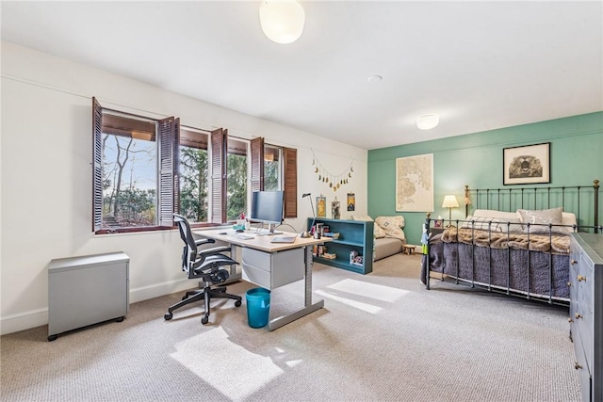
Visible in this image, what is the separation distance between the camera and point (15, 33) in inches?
84.1

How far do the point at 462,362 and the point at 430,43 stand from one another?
2559mm

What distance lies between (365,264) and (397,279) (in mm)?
514

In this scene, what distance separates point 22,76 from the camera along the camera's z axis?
7.56 feet

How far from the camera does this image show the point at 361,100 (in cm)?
346

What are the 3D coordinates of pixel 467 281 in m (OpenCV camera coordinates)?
(2.02, 0.97, 3.10)

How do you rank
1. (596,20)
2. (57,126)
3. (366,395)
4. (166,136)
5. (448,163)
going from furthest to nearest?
(448,163), (166,136), (57,126), (596,20), (366,395)

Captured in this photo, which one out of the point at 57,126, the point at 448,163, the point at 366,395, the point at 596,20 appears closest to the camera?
the point at 366,395

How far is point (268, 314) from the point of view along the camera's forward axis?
8.15 ft

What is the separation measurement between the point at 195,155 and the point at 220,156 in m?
0.39

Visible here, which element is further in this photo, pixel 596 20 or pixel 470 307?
pixel 470 307

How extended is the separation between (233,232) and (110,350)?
5.41ft

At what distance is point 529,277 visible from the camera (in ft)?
8.78

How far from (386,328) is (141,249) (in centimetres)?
279

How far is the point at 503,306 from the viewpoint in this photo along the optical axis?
9.23ft

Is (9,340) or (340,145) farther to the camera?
(340,145)

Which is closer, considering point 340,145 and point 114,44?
point 114,44

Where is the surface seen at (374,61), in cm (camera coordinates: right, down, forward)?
(72, -137, 250)

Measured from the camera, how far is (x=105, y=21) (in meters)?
1.98

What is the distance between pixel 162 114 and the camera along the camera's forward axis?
3.17 m

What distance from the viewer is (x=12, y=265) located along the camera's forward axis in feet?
7.42

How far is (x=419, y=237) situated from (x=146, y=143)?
17.6 feet

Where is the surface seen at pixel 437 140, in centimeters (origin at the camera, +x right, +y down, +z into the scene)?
(289, -128, 542)
